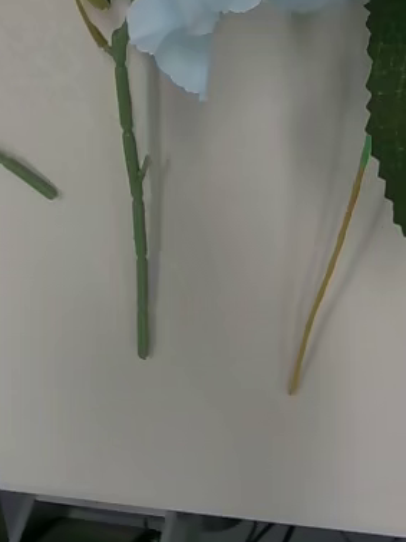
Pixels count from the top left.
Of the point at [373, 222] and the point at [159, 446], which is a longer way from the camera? the point at [159, 446]
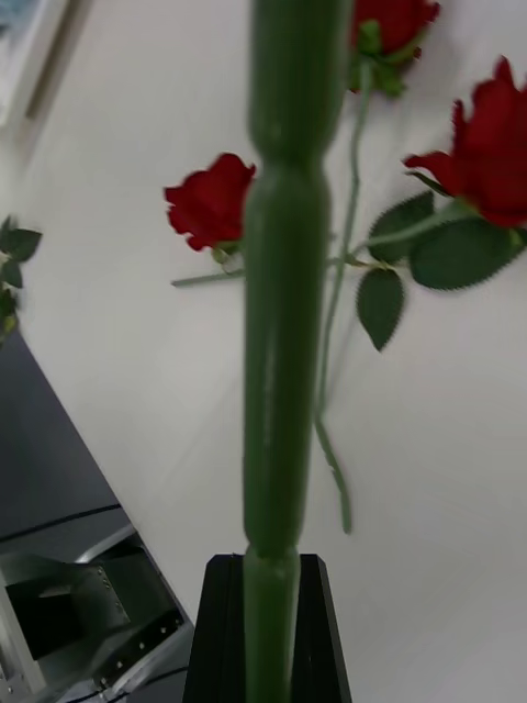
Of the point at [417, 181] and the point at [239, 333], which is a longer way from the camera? the point at [239, 333]
